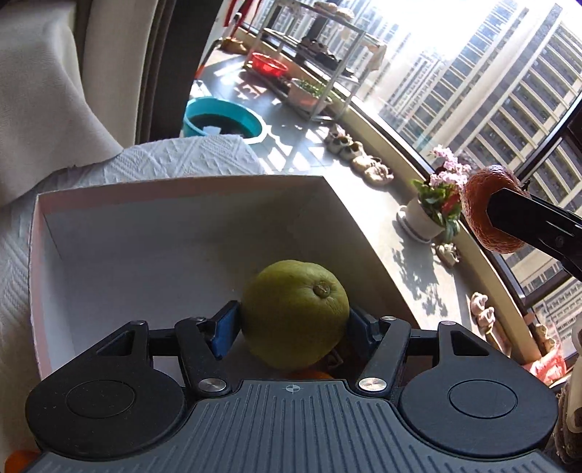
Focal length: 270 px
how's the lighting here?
Daylight, very bright outside the windows
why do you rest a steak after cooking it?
Resting helps the meat hold on to its juices when you cut it.
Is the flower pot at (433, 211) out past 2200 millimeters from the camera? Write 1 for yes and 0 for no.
0
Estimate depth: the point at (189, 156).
About 250 millimeters.
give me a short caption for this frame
Gripper holding a round green fruit
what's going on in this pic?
A black gripper holds a round green fruit over an open box, with a sunny balcony with potted plants and shoes in the background.
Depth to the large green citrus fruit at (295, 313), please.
About 110 millimeters.
